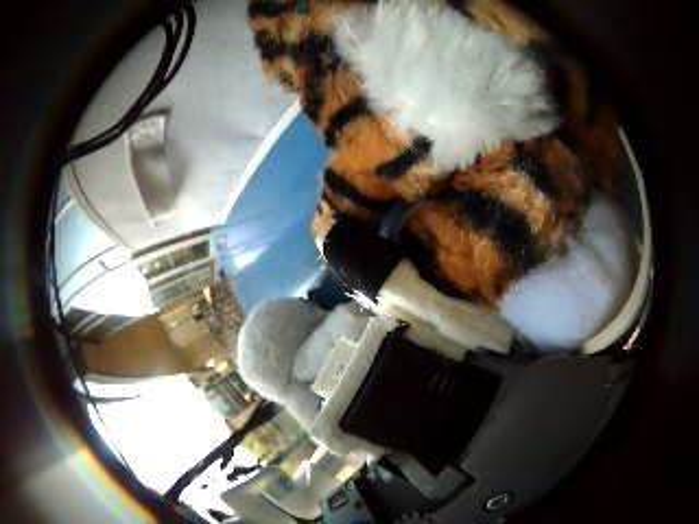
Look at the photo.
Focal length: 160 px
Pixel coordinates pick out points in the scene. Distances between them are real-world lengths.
1. Can you estimate how far the point at (228,201) is from the point at (300,319)?
18.4 centimeters.
2. Is the gap between the camera and the point at (239,295) smaller than 10 centimeters?
No.
3. Find the distance between the point at (300,319) and the camera.
9.2 centimeters.
4. Range to the point at (228,201)?
17.6 centimeters.
5. how far apart the point at (245,247) and the point at (269,304)
14.6 centimeters.
6. So is the point at (280,204) further from the camera than 20 centimeters, would you say?
No.
